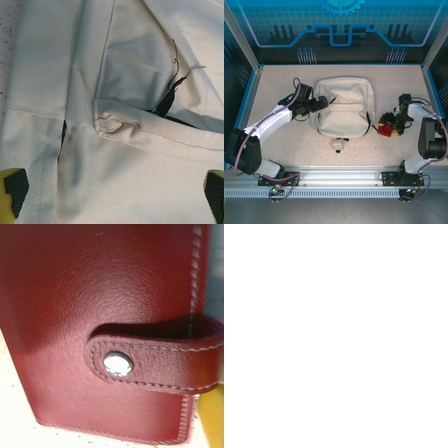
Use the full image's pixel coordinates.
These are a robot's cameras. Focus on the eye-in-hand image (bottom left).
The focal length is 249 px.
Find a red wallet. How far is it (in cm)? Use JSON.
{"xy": [91, 294], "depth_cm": 7.5}
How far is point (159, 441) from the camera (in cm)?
10.2
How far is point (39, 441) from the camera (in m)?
0.18
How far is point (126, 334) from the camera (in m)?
0.08
